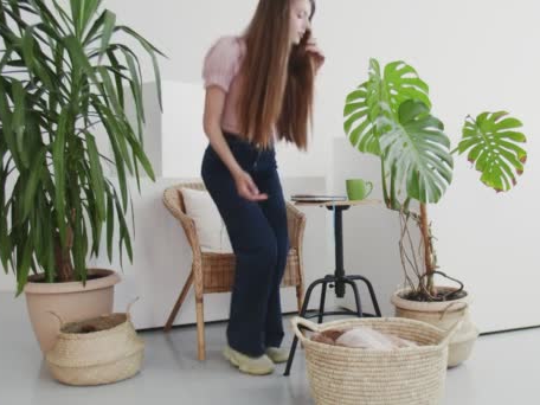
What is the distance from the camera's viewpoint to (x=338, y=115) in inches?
149

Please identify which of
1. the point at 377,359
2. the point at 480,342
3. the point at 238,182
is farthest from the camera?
the point at 480,342

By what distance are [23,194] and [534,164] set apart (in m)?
2.08

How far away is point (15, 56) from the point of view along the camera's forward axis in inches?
130

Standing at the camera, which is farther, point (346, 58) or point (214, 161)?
point (346, 58)

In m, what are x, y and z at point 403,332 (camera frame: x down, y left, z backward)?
(0.41, -0.42, -1.78)

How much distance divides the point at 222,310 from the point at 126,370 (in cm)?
81

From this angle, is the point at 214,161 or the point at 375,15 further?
the point at 375,15

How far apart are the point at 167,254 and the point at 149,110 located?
0.87 metres

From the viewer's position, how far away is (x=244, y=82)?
1.86 metres

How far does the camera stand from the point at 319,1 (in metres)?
3.75

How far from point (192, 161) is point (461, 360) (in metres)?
1.72

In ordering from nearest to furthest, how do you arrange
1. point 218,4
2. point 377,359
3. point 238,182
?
point 377,359
point 238,182
point 218,4

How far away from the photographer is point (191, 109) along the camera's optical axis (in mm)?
3110

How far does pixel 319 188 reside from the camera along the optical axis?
282 centimetres

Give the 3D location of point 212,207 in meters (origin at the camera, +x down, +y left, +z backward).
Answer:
(0.02, 0.25, -2.59)

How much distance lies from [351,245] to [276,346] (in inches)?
34.2

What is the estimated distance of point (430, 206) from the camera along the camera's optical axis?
2.32m

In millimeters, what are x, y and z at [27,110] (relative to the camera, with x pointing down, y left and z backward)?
(-297, 781, -1913)

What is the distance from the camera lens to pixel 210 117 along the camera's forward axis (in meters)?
1.85

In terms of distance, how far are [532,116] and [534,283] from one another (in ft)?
5.26

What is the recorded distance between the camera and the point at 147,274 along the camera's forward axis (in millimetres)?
2550
